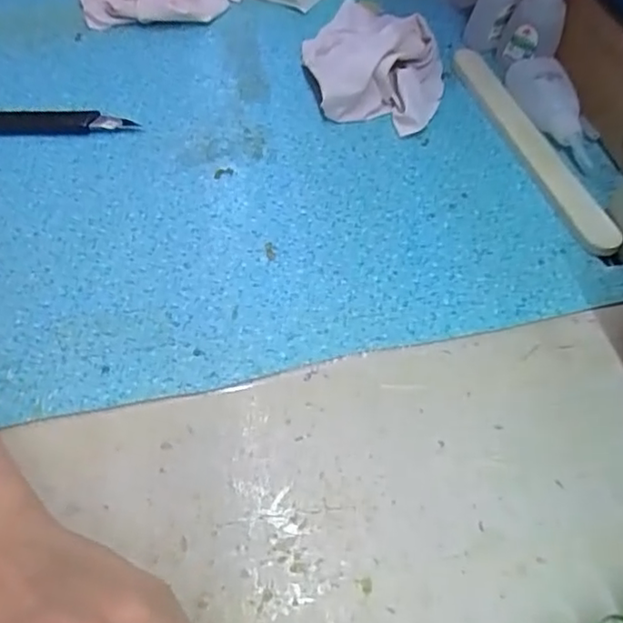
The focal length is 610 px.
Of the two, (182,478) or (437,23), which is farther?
(437,23)

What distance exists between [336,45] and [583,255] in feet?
0.679

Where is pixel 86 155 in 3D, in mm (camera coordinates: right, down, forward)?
(-138, -96, 361)

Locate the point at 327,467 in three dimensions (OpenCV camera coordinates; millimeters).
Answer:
(7, 67, 269)

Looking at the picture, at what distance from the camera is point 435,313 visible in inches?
12.25

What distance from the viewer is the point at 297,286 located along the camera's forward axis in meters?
0.317

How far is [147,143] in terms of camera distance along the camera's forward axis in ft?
1.206

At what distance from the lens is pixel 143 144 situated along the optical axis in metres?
0.368

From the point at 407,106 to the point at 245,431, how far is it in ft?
0.744

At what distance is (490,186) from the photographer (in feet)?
1.167

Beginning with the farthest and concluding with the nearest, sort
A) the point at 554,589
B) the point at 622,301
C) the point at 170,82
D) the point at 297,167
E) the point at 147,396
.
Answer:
the point at 170,82 → the point at 297,167 → the point at 622,301 → the point at 147,396 → the point at 554,589

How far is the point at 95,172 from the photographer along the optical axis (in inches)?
13.85

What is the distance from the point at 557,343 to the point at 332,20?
0.271 metres

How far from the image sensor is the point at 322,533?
10.06 inches

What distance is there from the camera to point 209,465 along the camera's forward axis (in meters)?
0.267

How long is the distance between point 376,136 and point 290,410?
185 millimetres

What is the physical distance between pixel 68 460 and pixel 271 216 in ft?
0.541

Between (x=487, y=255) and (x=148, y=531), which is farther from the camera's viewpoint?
(x=487, y=255)

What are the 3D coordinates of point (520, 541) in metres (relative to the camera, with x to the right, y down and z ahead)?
(0.083, 0.092, 0.258)

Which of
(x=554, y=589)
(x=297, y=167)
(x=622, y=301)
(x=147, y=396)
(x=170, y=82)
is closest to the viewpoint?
(x=554, y=589)

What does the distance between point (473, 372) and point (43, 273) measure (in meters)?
0.225

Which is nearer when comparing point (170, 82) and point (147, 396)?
point (147, 396)

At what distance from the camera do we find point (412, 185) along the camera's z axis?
0.355 m
